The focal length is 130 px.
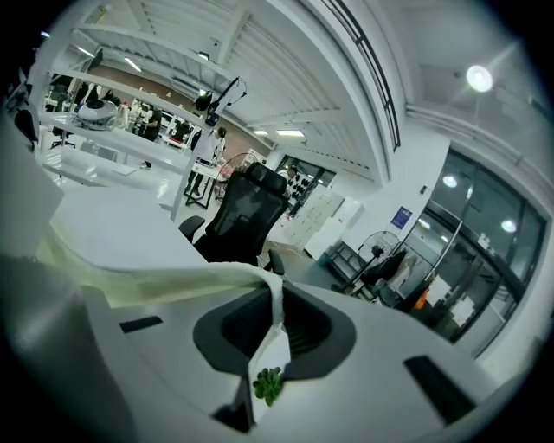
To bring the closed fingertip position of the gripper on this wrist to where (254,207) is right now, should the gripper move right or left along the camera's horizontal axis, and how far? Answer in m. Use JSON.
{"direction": "left", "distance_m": 0.182}

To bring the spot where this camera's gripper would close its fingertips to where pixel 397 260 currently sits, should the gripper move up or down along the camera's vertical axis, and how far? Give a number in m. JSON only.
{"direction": "down", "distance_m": 0.743}

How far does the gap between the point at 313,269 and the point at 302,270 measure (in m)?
0.373

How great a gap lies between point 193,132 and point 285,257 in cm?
552.1

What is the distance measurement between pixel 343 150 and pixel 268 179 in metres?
2.865

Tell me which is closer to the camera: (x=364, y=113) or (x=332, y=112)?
(x=364, y=113)

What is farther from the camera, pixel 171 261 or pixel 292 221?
pixel 292 221

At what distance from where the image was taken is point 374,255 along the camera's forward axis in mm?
1830

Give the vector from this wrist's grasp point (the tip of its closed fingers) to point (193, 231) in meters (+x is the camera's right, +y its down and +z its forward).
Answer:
(-0.445, 0.014, 0.511)

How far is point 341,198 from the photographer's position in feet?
9.435

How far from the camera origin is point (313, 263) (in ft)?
9.027

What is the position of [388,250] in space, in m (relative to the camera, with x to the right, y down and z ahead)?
(2.185, 0.632, 2.119)

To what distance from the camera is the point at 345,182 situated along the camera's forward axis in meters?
3.214

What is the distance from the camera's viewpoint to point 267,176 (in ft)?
3.325

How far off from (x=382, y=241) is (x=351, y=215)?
848 millimetres

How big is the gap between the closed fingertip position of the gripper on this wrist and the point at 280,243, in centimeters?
299.9

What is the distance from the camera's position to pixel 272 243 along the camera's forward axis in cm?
278.2

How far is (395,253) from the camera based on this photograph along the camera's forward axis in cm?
201.3

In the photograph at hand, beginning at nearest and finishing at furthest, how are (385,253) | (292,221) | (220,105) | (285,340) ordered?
(285,340) → (220,105) → (385,253) → (292,221)

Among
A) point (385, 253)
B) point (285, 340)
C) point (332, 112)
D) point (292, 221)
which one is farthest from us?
point (292, 221)

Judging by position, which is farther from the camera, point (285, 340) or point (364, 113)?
point (364, 113)

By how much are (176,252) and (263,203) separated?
2.490ft

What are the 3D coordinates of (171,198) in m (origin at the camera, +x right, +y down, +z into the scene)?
(-1.060, -0.202, 1.073)

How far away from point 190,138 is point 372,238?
667.4cm

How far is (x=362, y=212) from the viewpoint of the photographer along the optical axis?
2724 millimetres

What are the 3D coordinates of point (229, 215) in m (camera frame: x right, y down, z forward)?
(-0.382, -0.024, 0.979)

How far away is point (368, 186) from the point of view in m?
2.767
